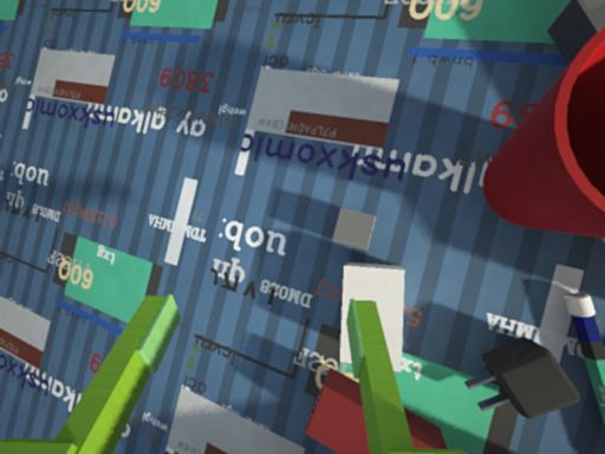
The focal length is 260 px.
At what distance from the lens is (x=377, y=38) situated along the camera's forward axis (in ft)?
0.62

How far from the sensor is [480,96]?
0.17 metres

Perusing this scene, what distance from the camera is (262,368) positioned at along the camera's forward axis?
19.8 cm

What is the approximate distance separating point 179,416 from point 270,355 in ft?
0.32

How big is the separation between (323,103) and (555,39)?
144 millimetres

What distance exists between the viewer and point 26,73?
0.29 metres

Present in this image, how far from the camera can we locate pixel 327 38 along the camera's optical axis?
19.9 cm

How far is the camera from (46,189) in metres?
0.27

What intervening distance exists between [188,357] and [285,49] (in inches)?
10.23

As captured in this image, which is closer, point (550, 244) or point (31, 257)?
point (550, 244)

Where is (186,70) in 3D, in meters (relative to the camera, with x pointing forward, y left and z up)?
(0.233, 0.103, 0.138)

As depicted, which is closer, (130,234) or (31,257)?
(130,234)

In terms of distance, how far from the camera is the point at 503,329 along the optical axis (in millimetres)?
159

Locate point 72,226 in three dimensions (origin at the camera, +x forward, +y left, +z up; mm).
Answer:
(259, 225, 1)

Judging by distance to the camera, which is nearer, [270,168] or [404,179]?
[404,179]

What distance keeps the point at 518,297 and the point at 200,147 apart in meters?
0.25

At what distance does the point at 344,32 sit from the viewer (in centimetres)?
19.6
